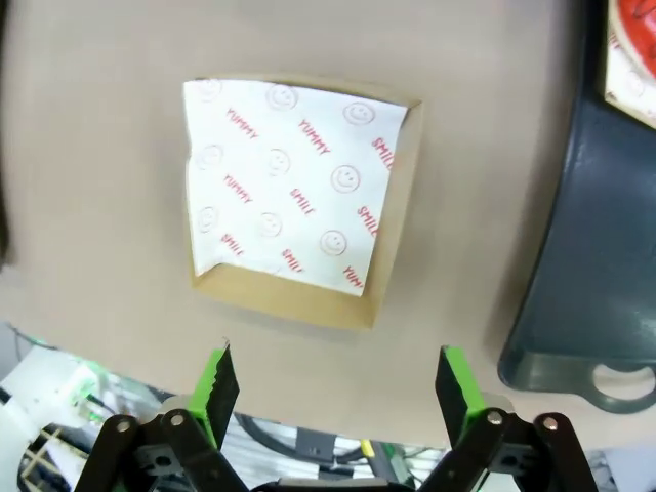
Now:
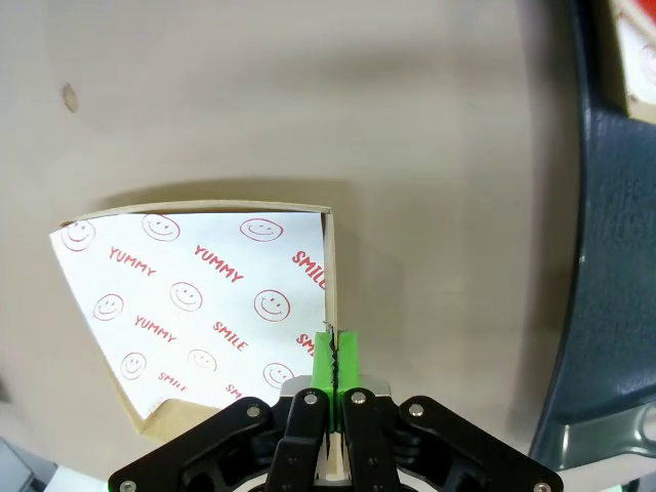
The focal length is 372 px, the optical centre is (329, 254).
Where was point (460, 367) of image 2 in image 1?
[455, 267]
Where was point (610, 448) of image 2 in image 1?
[562, 385]
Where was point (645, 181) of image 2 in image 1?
[613, 159]
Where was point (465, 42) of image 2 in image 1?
[508, 33]
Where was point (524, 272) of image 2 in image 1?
[516, 199]
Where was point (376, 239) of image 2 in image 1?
[419, 144]
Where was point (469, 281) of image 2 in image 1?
[476, 194]
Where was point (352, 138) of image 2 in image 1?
[420, 71]
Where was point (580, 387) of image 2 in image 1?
[544, 315]
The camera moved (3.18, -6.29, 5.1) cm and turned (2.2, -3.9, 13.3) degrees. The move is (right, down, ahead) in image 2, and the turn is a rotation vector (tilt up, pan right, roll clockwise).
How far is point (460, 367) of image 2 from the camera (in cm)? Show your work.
Match in image 1: (455, 267)
Lens distortion: too large to triangulate
Estimated depth: about 18.0 cm
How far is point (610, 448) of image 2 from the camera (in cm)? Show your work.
Match in image 1: (562, 385)
Lens distortion: too large to triangulate
Estimated depth: about 16.9 cm
